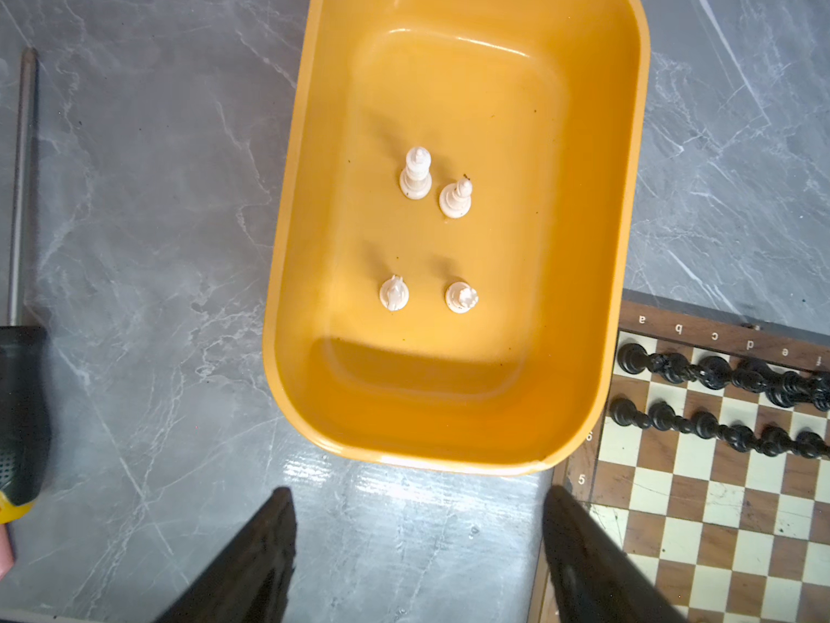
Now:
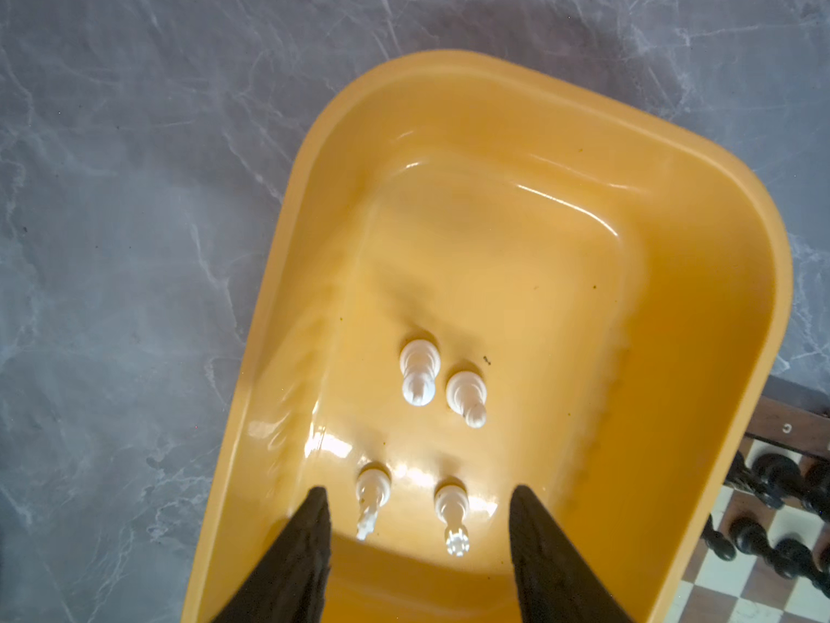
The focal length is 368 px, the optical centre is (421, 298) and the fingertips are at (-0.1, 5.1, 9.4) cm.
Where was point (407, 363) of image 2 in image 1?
[406, 179]
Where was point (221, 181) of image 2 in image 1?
[237, 66]
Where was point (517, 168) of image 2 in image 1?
[464, 27]
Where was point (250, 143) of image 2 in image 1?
[257, 36]
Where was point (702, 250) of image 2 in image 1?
[592, 33]
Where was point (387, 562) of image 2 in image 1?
[414, 364]
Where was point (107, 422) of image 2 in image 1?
[155, 277]
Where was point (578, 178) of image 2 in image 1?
[508, 20]
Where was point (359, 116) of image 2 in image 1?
out of view
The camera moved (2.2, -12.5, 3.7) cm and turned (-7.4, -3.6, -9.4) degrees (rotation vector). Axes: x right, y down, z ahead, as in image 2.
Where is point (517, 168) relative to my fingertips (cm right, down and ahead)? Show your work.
In image 1: (464, 27)
Lens distortion: small, but non-square pixels can throw off triangulation
Depth ≈ 16.8 cm
Right of the camera ≈ 4.4 cm
Down from the camera ≈ -5.6 cm
From the fingertips = (right, down, depth) - fingertips = (4.4, -5.6, 16.8) - (-0.1, 5.1, 9.4) = (4.5, -10.7, 7.4) cm
If I closed now, would that point be between the fingertips? no
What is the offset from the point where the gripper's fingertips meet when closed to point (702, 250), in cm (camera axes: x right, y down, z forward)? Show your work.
In image 1: (592, 33)
Lens distortion: small, but non-square pixels can throw off triangulation
Depth ≈ 13.8 cm
Right of the camera = (x - centre x) * depth / focal length = (702 - 421) * 13.8 / 368 = 10.5 cm
Down from the camera = (y - centre y) * depth / focal length = (250 - 298) * 13.8 / 368 = -1.8 cm
From the fingertips = (right, down, depth) - fingertips = (10.5, -1.8, 13.8) - (-0.1, 5.1, 9.4) = (10.6, -6.9, 4.4) cm
If I closed now, would that point be between the fingertips? no
